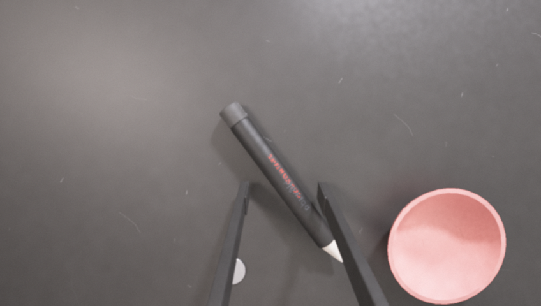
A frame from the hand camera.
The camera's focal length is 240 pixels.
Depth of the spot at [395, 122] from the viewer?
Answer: Its depth is about 17.9cm.
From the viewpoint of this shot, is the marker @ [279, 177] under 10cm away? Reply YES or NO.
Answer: NO
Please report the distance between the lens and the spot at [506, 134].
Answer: The camera is 18.1cm from the spot at [506, 134].
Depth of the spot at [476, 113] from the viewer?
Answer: About 18.0cm from the camera.
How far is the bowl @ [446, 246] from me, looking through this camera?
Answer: About 18.3cm from the camera.
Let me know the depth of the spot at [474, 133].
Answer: It's about 18.1cm away.
